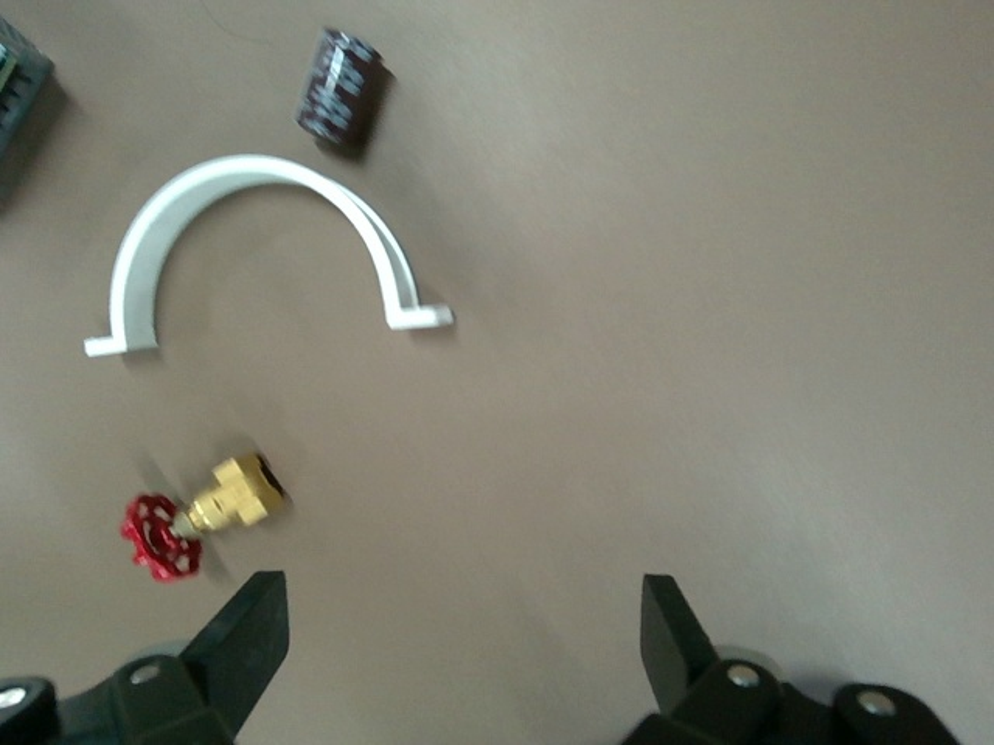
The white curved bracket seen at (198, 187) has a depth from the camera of 30.6 cm.
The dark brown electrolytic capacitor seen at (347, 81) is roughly 3.6 cm across.
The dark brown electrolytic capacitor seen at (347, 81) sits 28.2 cm from the camera.
